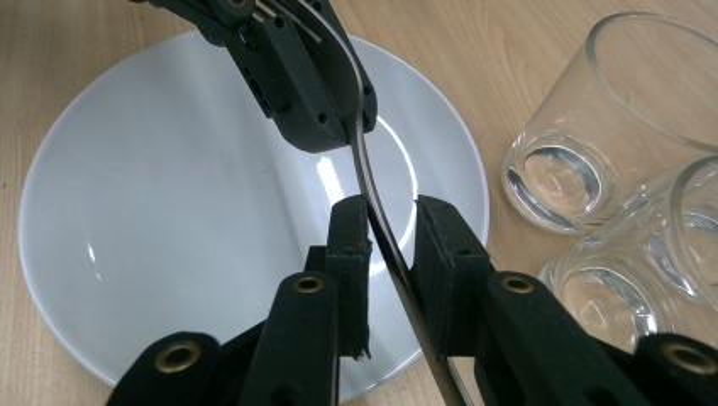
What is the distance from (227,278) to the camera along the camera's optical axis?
160 millimetres

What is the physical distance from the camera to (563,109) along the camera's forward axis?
0.155 meters

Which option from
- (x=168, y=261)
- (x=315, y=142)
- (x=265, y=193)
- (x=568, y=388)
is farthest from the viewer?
(x=265, y=193)

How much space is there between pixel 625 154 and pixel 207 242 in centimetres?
17.5

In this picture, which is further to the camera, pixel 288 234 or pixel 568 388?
pixel 288 234

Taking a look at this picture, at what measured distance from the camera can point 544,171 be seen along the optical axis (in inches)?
6.87

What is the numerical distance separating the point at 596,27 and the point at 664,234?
102 mm

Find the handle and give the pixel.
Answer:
(364,161)

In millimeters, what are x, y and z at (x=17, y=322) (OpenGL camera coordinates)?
(-137, -48, -148)

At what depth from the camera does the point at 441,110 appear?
19.8 cm

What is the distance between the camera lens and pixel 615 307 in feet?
0.566

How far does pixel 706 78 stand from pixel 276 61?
0.183 metres

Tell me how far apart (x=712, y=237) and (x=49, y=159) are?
0.316m

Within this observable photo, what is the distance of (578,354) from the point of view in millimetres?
53

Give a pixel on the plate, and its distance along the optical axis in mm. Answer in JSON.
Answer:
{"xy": [171, 237], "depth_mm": 164}

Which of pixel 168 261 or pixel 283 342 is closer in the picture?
pixel 283 342

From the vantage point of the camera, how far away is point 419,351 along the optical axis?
0.136m

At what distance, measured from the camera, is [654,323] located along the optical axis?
17.2 centimetres

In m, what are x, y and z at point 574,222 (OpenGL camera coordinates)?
(0.110, -0.010, -0.185)
